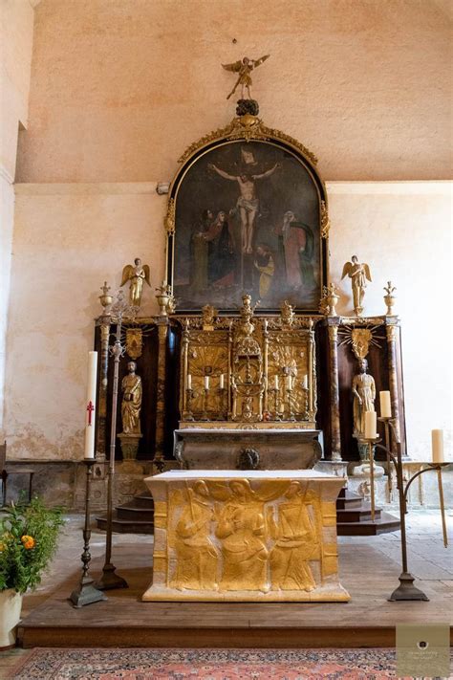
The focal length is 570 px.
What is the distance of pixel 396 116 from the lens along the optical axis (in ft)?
37.6

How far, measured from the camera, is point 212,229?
35.5 ft

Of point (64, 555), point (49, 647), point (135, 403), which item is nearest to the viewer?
point (49, 647)

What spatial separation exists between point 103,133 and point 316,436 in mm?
7264

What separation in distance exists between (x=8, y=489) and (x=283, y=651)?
745 centimetres

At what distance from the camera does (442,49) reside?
11641 millimetres

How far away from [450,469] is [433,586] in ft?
18.3

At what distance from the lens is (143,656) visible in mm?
3557

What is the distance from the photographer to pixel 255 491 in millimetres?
4410

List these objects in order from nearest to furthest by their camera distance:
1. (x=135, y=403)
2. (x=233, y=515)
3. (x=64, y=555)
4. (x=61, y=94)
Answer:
(x=233, y=515) → (x=64, y=555) → (x=135, y=403) → (x=61, y=94)

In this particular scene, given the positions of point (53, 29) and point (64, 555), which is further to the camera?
point (53, 29)

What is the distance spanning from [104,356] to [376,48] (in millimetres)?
8267

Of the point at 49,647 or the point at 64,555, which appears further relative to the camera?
the point at 64,555

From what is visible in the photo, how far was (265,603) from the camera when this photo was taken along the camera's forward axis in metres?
4.22

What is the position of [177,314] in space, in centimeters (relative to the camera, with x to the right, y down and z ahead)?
(-89, -47, 1041)

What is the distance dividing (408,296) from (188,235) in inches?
167

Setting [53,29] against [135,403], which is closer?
[135,403]

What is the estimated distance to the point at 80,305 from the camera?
10.7 m

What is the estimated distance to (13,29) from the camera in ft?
36.2

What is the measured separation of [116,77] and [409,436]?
9084mm

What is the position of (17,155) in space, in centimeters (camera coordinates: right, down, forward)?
(-418, -369, 1148)

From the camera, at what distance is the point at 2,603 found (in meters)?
3.71

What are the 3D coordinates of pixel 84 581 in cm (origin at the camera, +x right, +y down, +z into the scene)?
(-107, 181, 432)
